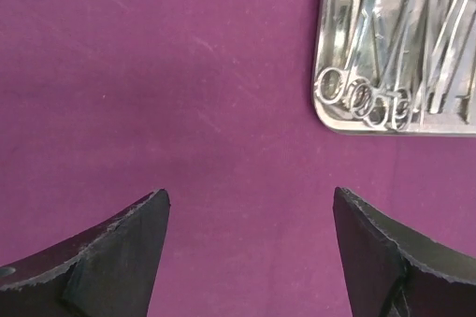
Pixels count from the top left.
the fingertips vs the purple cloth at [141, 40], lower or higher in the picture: lower
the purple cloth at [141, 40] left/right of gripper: left
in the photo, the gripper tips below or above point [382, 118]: below
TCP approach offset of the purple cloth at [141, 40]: 10 cm
